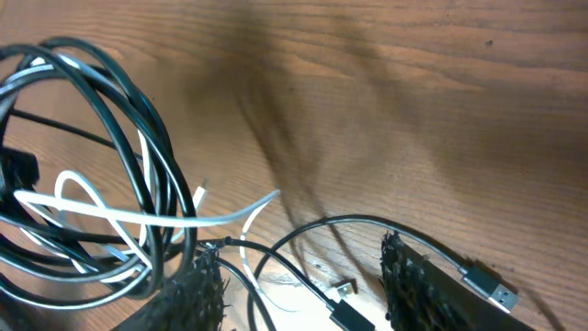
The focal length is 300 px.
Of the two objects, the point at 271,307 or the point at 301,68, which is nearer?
the point at 271,307

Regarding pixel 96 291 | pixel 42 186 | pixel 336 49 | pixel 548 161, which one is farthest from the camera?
pixel 42 186

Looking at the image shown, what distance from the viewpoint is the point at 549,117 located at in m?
0.20

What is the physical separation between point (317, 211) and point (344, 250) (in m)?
0.04

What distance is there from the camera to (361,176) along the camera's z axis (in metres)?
0.24

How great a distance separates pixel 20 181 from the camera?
138mm

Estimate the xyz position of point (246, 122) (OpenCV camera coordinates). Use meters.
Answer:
(-0.046, -0.042, 0.305)

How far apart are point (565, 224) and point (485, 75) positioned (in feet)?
0.37

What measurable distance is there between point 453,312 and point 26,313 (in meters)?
0.55

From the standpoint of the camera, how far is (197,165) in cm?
32.3

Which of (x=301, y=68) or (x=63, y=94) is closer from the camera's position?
(x=301, y=68)

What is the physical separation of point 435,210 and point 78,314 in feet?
1.39

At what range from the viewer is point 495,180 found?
0.20m

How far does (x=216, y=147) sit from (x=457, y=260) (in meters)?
0.24

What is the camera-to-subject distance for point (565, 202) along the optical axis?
7.34 inches

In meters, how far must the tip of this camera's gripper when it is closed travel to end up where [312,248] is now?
0.16

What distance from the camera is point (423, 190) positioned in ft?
0.73

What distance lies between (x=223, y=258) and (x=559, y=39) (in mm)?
317

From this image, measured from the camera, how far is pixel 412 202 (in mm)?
224

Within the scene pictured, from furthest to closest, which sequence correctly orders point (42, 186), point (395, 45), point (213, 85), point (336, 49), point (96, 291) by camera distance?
point (42, 186), point (96, 291), point (213, 85), point (336, 49), point (395, 45)

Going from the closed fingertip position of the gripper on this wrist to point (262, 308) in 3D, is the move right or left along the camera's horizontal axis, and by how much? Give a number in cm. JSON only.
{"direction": "left", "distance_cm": 2.5}

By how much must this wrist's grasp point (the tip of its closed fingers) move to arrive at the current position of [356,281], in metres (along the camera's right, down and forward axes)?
(0.050, 0.057, 0.136)

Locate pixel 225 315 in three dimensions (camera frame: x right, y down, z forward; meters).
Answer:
(-0.061, 0.140, 0.274)

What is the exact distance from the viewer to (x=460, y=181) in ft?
0.70

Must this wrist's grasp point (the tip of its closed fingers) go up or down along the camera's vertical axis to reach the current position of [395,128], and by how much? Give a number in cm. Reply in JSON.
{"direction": "up", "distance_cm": 6.4}

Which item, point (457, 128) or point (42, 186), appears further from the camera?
point (42, 186)

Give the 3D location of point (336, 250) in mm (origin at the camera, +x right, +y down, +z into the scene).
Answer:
(37, 70, 242)
